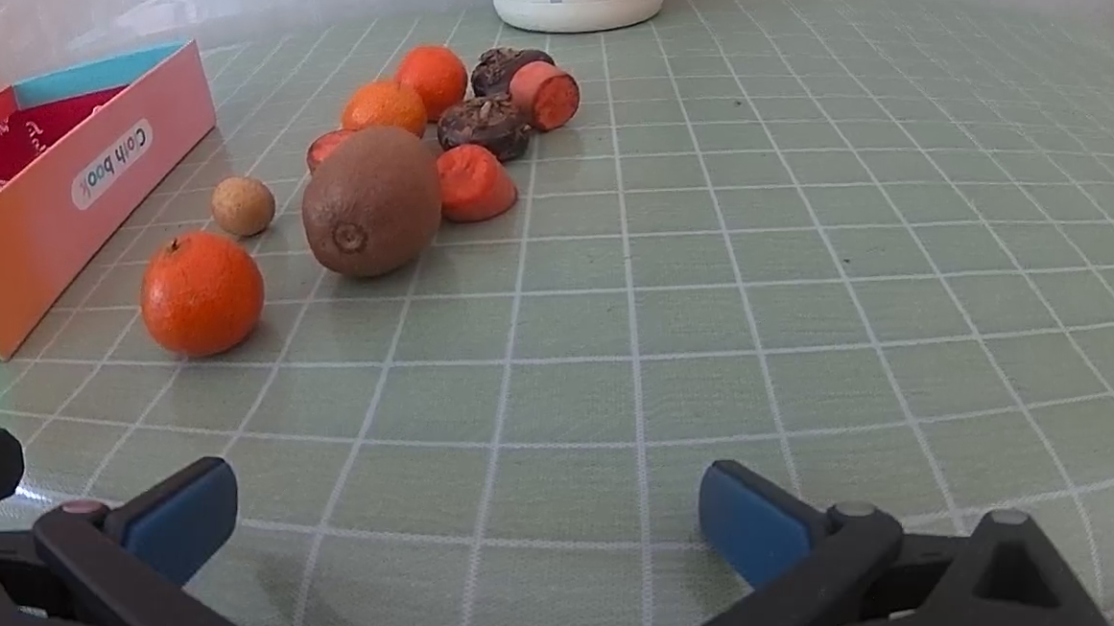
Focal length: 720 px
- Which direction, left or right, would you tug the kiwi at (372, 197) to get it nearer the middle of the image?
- Right.
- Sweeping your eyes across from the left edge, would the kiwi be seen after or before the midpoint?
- Before.
